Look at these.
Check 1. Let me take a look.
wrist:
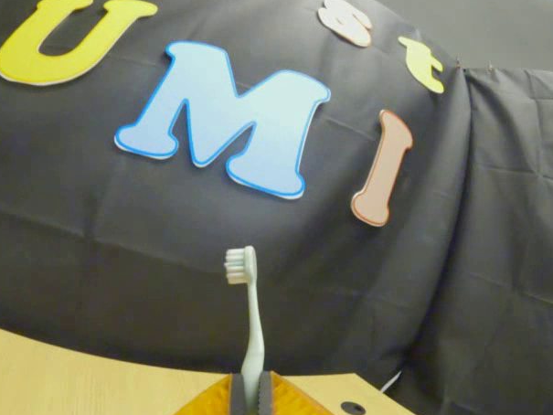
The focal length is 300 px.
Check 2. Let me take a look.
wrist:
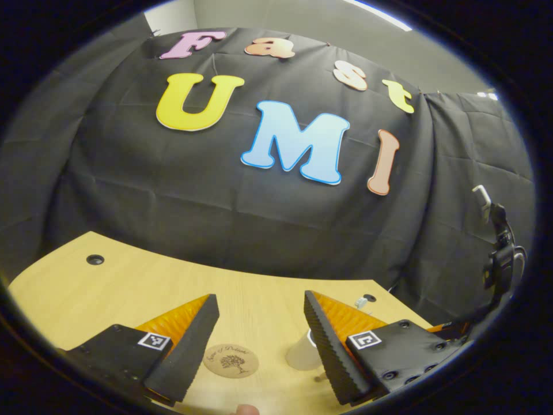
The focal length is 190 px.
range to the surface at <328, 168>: 75.8 centimeters.
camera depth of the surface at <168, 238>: 67.8 centimeters.
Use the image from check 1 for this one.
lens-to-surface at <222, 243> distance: 60.8 centimeters.
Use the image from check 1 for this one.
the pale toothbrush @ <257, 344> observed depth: 13.2 centimeters.
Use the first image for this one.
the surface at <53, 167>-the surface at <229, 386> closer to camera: The surface at <229, 386>.
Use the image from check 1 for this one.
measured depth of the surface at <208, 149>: 59.8 centimeters.
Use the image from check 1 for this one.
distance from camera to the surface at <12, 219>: 40.8 centimeters.
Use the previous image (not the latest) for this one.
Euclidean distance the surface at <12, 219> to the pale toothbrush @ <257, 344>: 58.6 centimeters.
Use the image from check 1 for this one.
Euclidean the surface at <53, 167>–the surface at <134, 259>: 27.9 centimeters.
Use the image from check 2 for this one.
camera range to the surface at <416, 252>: 81.6 centimeters.
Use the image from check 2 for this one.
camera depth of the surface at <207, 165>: 67.5 centimeters.
